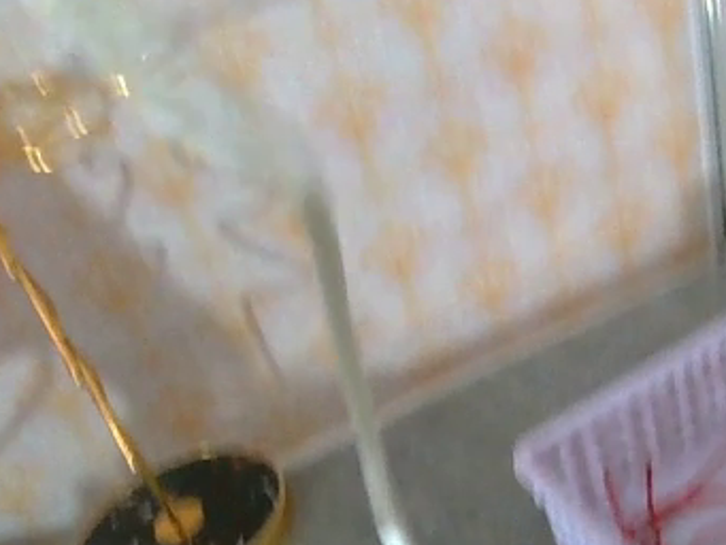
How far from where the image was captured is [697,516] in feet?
1.514

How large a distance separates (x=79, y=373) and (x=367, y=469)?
216 mm

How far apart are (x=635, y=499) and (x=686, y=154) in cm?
39.6

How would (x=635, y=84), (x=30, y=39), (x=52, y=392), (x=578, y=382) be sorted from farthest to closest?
(x=635, y=84) → (x=52, y=392) → (x=578, y=382) → (x=30, y=39)

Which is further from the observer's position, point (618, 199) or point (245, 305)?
point (618, 199)

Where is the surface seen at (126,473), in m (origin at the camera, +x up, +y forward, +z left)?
(-0.168, 0.712, 0.194)

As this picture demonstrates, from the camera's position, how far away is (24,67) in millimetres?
591

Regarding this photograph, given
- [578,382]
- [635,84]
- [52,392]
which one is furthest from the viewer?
[635,84]

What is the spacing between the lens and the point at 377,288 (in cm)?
71.8

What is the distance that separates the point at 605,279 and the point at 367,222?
24.7 centimetres

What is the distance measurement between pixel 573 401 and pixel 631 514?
0.459 ft

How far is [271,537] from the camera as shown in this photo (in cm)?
55.9

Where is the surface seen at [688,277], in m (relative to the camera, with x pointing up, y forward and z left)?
(-0.004, 0.703, -0.286)

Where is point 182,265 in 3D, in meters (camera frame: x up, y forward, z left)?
(0.004, 0.665, 0.135)

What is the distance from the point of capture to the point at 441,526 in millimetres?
536

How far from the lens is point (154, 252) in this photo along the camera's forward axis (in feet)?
2.152

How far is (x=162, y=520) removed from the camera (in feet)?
1.983

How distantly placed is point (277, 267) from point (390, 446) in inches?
6.72

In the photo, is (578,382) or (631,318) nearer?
(578,382)

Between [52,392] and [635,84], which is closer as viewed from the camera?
[52,392]

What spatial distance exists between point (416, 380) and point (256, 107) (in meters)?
0.276

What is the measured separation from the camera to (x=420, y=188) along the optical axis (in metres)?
0.696

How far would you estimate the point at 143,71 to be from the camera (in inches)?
24.07
